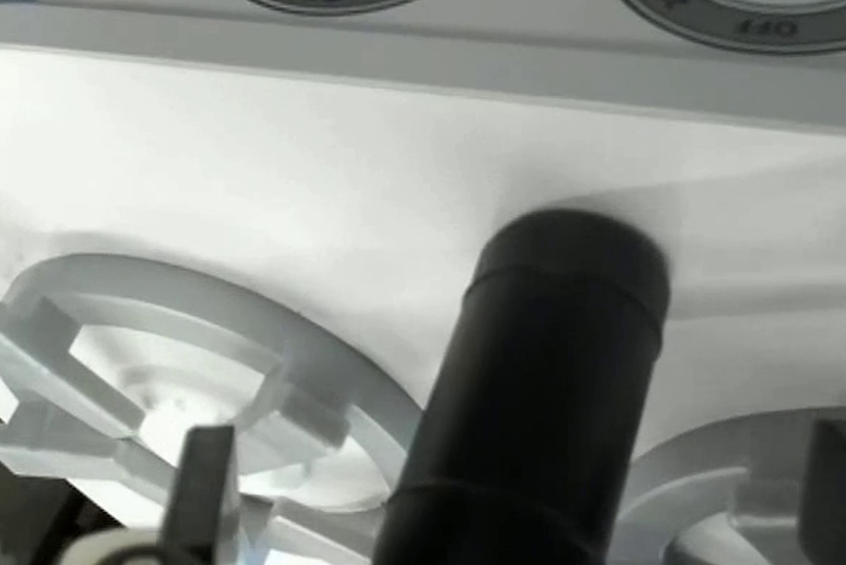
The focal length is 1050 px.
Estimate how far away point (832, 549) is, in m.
0.15
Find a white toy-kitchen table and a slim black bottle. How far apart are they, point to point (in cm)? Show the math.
White toy-kitchen table: pixel (225, 159), depth: about 18.8 cm
Slim black bottle: pixel (533, 424), depth: about 14.7 cm
Offset across the image: about 6.5 cm
Depth offset = 18.8 - 14.7 = 4.1 cm
Total distance = sqrt(offset across the image^2 + depth offset^2) = sqrt(6.5^2 + 4.1^2) = 7.7 cm
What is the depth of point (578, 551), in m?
0.14
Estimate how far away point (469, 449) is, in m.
0.15
